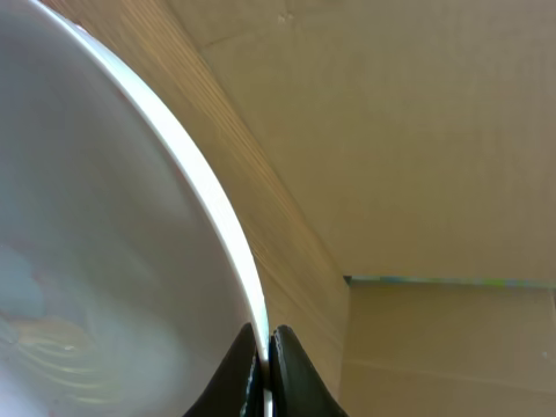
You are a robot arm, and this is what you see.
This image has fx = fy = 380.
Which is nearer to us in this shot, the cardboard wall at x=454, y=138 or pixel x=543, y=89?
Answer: Pixel x=543, y=89.
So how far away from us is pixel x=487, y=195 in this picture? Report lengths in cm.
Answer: 59.7 centimeters.
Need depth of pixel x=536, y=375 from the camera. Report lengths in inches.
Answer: 25.8 inches.
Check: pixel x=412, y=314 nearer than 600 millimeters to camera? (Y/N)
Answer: N.
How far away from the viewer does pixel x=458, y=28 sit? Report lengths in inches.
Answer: 16.2 inches.
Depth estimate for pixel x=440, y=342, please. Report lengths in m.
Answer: 0.758 meters.
